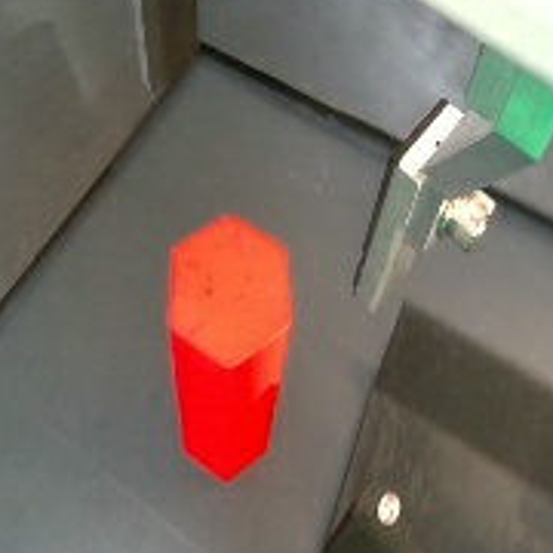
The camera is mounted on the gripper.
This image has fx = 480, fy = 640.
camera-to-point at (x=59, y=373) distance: 0.26 metres
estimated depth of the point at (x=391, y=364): 0.27 metres
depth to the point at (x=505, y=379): 0.26 metres
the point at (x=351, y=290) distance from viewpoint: 0.31 metres
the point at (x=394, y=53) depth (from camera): 0.35 metres
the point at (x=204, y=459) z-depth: 0.24 metres
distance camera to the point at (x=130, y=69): 0.34 metres
